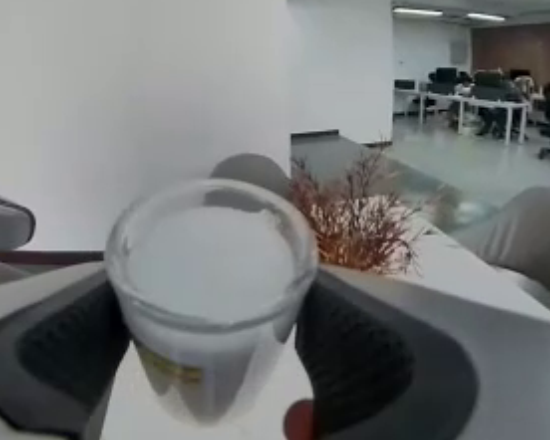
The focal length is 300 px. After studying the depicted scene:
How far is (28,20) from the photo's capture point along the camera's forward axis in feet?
2.893

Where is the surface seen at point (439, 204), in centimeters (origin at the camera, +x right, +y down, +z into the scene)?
(154.6, -8.5, 282.5)

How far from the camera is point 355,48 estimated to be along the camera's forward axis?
4140 millimetres

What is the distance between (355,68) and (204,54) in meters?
3.740

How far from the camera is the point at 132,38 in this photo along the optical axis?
3.625 ft

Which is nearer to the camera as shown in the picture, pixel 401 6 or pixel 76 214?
pixel 76 214

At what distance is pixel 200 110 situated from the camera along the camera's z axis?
138.1 cm

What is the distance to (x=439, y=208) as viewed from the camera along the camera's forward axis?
9.039 ft

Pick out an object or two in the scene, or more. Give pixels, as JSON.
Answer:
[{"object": "clear plastic cup", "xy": [206, 309]}]

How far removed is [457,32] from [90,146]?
21.994 feet

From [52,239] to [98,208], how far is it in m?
0.374

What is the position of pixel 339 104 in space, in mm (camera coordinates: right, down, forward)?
(1058, -1728, 4481)

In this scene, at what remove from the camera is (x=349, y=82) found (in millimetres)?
4358

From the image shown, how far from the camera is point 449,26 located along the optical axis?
487.0cm

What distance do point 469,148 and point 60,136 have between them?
16.666ft

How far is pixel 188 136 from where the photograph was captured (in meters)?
1.423

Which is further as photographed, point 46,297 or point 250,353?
point 250,353

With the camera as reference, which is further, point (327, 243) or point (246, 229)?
point (327, 243)
